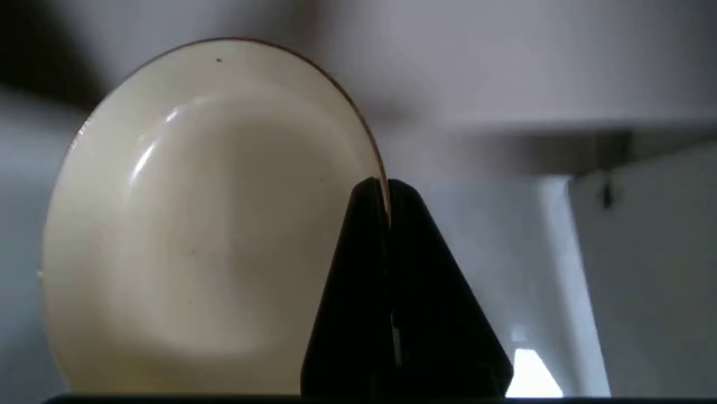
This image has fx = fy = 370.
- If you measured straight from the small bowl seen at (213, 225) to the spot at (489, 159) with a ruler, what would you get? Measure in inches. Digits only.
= 14.6
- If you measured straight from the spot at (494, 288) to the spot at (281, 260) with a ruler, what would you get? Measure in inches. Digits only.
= 20.3
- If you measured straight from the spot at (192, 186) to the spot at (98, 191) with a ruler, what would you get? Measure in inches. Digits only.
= 1.5
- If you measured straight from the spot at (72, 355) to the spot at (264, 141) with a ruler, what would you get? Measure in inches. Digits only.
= 4.3
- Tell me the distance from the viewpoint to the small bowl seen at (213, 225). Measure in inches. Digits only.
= 6.3
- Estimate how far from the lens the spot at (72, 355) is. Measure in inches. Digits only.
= 5.4
